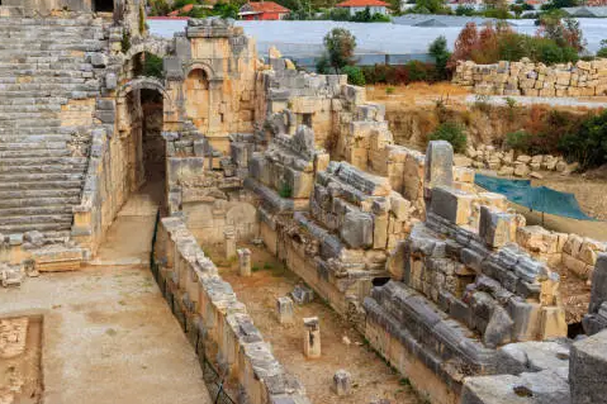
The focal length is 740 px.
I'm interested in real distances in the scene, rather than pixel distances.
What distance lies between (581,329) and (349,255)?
4.22 meters

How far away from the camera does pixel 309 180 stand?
15.0 m

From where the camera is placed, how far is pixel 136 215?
1730 cm

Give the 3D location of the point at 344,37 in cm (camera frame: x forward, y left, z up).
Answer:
(3701, -204, 830)

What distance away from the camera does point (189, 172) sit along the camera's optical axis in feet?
55.8

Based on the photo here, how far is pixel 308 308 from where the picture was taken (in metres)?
12.9

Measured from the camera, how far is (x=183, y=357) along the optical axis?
1061 centimetres

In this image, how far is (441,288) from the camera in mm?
10226

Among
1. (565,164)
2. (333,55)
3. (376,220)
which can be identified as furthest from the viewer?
(333,55)

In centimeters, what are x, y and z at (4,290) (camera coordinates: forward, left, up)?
(1276, 518, -154)

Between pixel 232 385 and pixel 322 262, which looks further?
pixel 322 262

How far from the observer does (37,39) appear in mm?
19269

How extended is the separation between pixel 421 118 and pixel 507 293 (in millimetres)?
24486

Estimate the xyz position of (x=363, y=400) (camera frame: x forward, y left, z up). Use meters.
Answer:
(9.93, -0.80, -2.66)

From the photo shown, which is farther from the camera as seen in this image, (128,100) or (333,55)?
(333,55)

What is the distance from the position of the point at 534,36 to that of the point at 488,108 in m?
10.00

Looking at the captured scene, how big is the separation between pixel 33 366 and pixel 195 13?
38.2 metres

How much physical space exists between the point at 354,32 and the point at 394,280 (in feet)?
102

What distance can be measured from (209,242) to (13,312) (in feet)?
18.2

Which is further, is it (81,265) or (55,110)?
(55,110)

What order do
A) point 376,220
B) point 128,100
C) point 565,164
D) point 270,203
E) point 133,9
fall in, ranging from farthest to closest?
1. point 565,164
2. point 133,9
3. point 128,100
4. point 270,203
5. point 376,220

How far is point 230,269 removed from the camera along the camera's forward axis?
1498 centimetres

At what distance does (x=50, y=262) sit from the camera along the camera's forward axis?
1359 cm
